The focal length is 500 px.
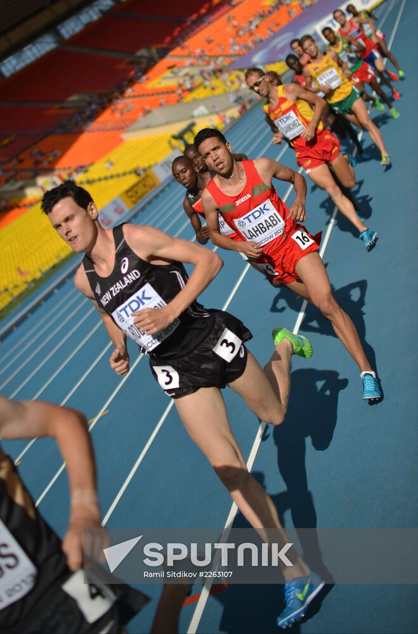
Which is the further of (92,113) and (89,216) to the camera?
(92,113)

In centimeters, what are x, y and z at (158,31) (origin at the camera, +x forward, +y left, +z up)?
(4259, 429, 2449)

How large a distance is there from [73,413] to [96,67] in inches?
1765

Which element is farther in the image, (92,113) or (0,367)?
(92,113)

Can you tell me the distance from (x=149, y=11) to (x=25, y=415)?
51.8m

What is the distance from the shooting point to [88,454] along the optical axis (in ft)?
5.48

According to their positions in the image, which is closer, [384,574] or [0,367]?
[384,574]

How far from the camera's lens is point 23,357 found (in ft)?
40.2

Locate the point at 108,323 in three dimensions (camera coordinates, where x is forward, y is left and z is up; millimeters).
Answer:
(3127, 635, -38)

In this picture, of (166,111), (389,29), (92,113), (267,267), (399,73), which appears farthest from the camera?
(92,113)

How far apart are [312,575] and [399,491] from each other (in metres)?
0.76

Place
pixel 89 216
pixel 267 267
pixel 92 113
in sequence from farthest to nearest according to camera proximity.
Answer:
pixel 92 113 → pixel 267 267 → pixel 89 216

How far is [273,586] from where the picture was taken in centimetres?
301

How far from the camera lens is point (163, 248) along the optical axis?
2658 mm

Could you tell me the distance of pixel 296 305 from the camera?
19.7ft

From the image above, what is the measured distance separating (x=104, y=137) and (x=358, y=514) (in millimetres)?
33639

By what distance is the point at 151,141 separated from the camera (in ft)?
96.4

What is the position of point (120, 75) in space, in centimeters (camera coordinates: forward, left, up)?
(3931, 702, 1909)

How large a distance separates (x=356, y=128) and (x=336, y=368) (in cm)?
932

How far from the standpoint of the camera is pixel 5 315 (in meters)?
17.0

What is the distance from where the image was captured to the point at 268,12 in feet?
119

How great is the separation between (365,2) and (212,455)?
26131 mm

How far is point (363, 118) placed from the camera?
7684 mm
